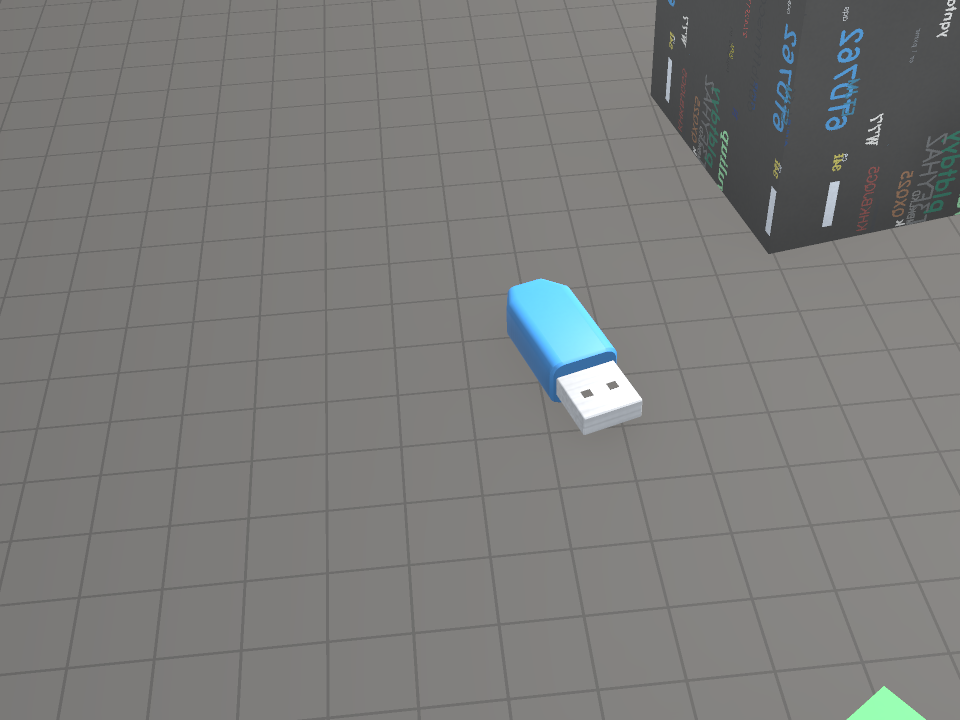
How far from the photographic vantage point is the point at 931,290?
0.849 ft

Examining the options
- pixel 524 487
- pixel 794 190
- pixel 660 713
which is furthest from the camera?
pixel 794 190

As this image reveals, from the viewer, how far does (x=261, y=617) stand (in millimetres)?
204

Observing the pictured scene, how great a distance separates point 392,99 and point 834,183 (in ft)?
0.392

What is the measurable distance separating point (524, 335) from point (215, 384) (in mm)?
62

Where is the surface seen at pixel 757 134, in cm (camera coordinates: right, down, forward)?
(5.8, -4.7, 26.1)

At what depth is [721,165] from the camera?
283 millimetres

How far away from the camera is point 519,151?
0.993ft

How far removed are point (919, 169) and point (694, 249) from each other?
0.050 metres

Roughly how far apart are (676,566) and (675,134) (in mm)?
133

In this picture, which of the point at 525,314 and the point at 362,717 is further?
the point at 525,314

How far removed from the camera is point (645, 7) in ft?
1.164

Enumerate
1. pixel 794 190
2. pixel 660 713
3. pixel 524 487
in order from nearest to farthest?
pixel 660 713
pixel 524 487
pixel 794 190

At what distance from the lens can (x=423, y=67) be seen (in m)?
0.335

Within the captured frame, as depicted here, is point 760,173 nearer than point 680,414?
No

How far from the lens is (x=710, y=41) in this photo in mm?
275

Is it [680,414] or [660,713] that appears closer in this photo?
[660,713]

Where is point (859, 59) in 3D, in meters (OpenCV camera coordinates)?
(0.073, -0.058, 0.241)

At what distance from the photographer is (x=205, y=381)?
246 mm

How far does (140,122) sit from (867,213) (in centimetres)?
18.1

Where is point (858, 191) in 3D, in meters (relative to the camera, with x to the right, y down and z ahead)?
(0.080, -0.036, 0.264)

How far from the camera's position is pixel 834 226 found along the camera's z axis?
0.268 m

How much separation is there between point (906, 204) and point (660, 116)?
0.069m
